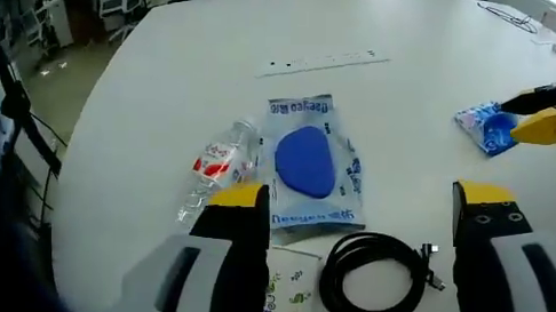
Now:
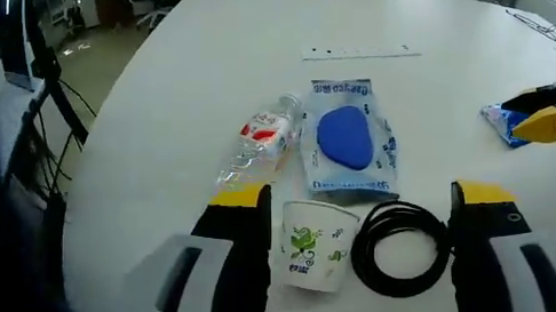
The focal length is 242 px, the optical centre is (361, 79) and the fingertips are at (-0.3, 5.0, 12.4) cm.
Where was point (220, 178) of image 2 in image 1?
[176, 218]
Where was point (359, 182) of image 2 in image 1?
[321, 213]
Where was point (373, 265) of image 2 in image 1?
[343, 299]
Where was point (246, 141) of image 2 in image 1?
[198, 176]
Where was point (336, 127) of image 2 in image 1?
[296, 151]
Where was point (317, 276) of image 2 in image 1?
out of view
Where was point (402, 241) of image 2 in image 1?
[372, 273]
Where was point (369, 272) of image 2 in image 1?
[340, 306]
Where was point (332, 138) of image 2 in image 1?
[291, 165]
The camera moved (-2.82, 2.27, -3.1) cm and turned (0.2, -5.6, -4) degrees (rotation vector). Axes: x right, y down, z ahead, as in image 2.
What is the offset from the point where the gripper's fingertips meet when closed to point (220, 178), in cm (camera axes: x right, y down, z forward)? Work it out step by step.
Match in image 1: (176, 218)
Lens distortion: too large to triangulate
Depth ≈ 20.1 cm
Right of the camera ≈ -14.5 cm
Down from the camera ≈ 10.1 cm
From the fingertips = (right, down, depth) - fingertips = (-14.5, 10.1, 20.1) - (-0.3, 5.0, 12.4) = (-14.2, 5.1, 7.7) cm
Is that point where the fingertips would close? no
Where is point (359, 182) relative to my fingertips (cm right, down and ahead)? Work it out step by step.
Match in image 1: (321, 213)
Lens distortion: too large to triangulate
Depth ≈ 26.8 cm
Right of the camera ≈ -0.2 cm
Down from the camera ≈ 12.1 cm
From the fingertips = (right, down, depth) - fingertips = (-0.2, 12.1, 26.8) - (-0.3, 5.0, 12.4) = (0.1, 7.1, 14.4) cm
Is that point where the fingertips would close? no
